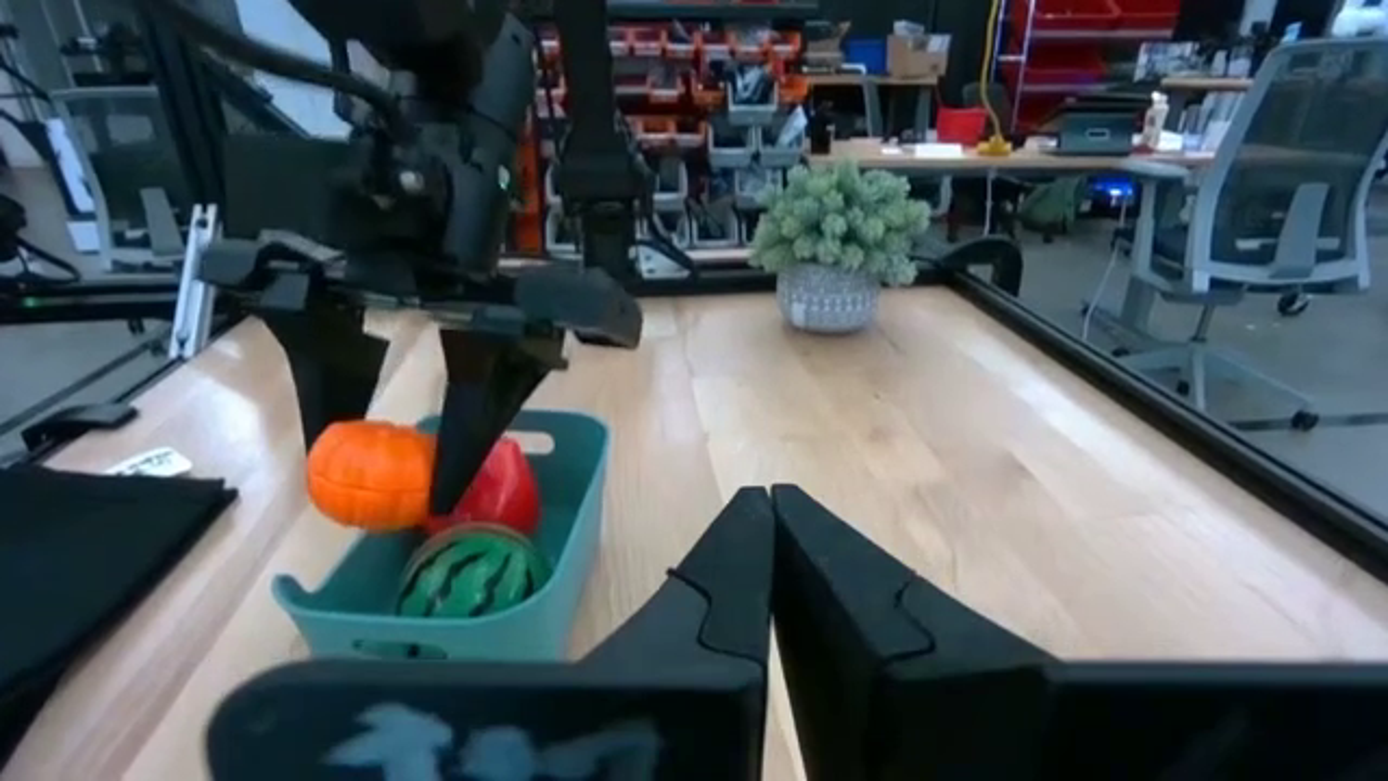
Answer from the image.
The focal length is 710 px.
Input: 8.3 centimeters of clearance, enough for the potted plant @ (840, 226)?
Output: no
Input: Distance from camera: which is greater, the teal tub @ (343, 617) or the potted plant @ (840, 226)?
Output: the potted plant
